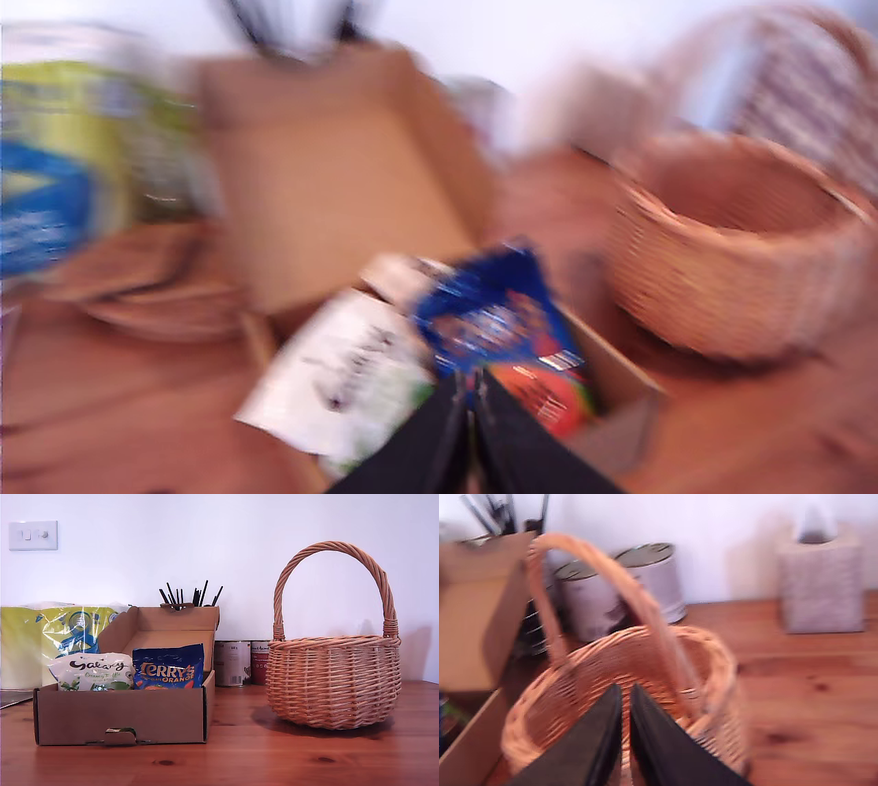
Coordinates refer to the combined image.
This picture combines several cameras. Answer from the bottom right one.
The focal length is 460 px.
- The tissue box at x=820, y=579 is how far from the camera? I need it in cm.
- approx. 59.7 cm
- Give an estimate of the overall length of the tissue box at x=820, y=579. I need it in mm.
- approx. 167 mm
